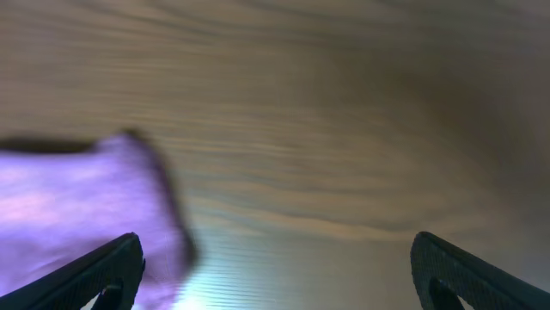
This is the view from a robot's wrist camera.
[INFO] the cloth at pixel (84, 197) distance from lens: 11.2 inches
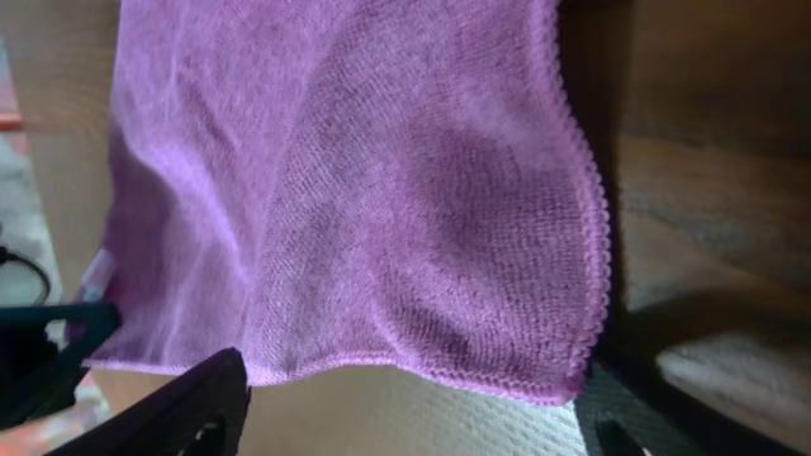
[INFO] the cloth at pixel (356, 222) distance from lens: 5.1 inches
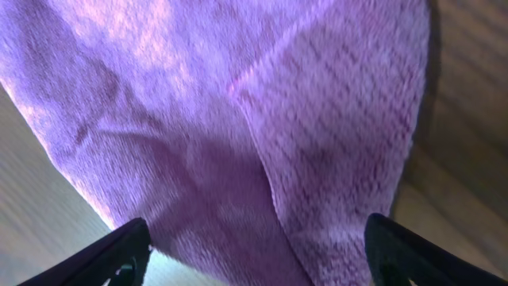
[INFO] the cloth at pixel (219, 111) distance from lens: 4.7 inches
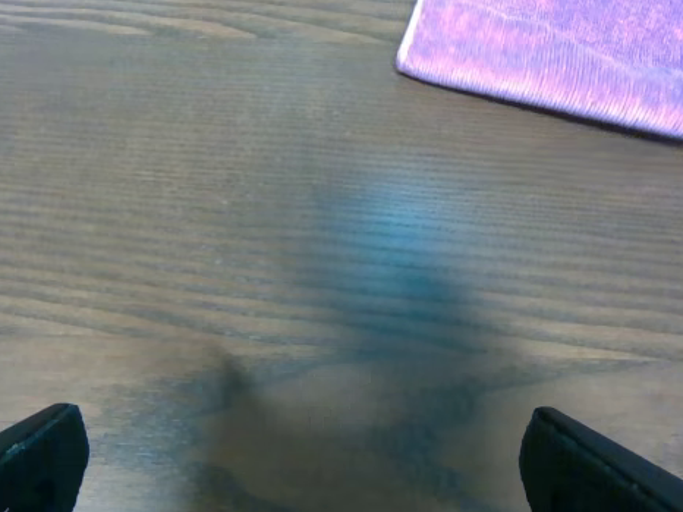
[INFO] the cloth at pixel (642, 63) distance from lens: 9.9 inches
